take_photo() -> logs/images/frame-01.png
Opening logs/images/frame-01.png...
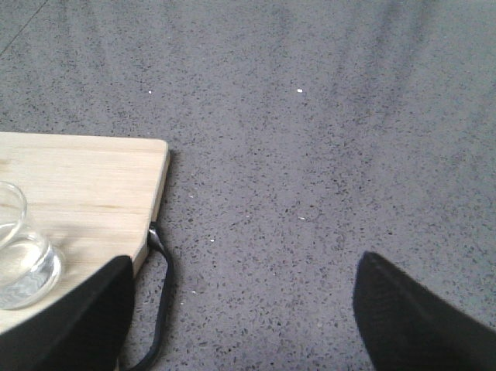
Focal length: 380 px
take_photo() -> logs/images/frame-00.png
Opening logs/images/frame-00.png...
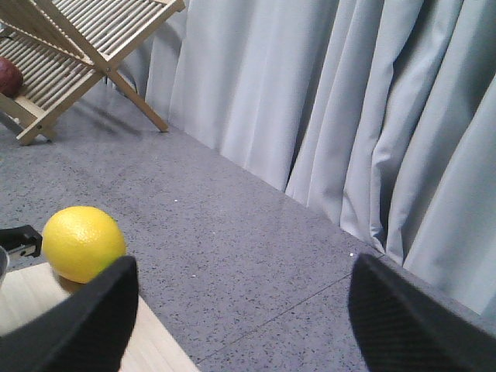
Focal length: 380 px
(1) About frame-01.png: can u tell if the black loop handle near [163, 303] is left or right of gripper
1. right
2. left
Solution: 2
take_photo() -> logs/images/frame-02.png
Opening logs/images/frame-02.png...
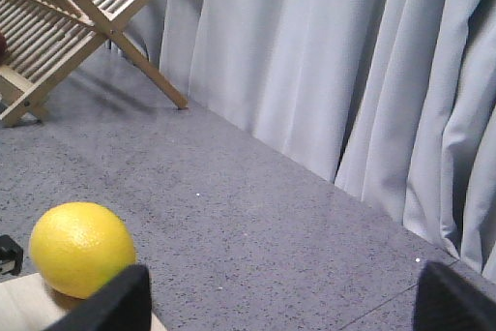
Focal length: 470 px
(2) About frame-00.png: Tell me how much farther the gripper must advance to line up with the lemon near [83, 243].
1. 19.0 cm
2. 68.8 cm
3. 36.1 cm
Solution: 1
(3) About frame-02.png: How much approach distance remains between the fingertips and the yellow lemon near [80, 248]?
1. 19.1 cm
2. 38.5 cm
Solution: 1
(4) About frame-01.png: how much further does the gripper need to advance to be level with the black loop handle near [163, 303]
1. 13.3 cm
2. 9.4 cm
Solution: 2
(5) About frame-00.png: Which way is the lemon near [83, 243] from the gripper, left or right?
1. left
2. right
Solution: 1
